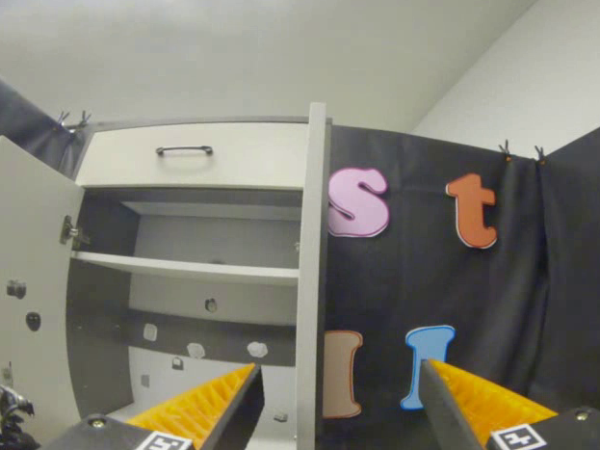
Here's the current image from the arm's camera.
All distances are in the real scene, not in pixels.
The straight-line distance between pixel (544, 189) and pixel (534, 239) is 237 millimeters.
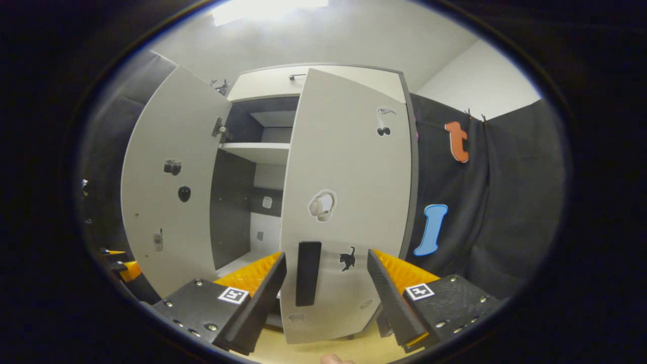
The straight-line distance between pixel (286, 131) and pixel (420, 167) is 614 millimeters.
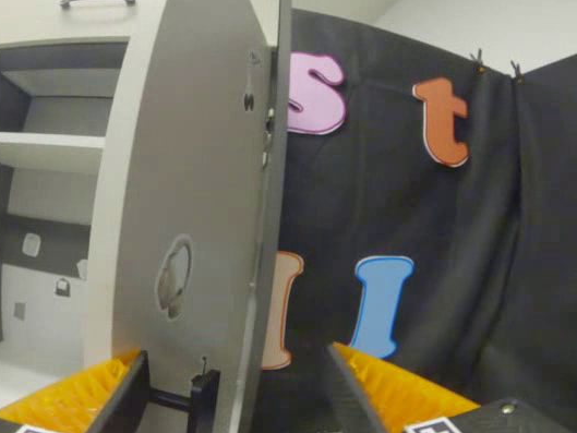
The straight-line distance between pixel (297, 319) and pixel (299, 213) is 261 millimeters.
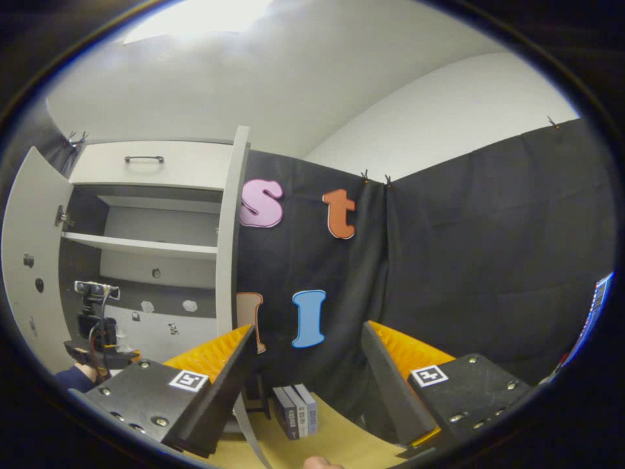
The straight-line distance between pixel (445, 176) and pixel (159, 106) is 2207 millimeters.
